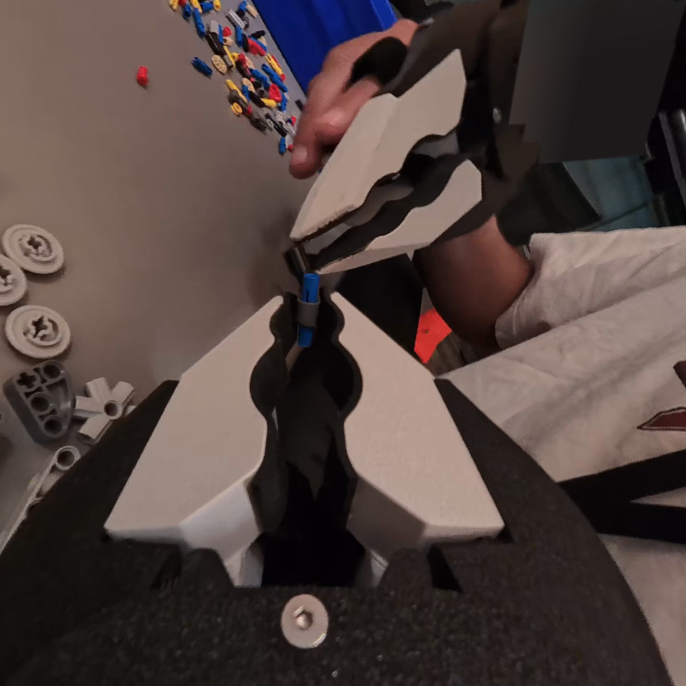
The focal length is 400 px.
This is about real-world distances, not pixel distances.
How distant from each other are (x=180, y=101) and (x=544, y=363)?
308 millimetres

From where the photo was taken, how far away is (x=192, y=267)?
0.20 meters

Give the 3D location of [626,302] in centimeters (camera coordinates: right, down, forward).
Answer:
(20.6, -3.0, 31.3)

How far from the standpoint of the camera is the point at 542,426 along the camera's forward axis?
0.883 feet

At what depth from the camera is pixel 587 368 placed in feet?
0.95

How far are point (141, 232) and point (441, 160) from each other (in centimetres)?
14.3

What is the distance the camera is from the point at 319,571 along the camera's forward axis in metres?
0.17

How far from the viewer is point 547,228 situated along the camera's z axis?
3.889 ft

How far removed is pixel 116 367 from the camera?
146 millimetres

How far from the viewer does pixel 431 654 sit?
0.157 feet

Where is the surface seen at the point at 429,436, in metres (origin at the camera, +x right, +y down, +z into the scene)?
(0.017, 0.019, 0.083)

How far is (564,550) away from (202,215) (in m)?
0.22

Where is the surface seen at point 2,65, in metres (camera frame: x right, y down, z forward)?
(-0.138, -0.112, 0.149)

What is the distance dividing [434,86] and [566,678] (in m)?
0.18

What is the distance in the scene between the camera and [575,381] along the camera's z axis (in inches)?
11.31

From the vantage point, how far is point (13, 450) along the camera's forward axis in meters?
0.11
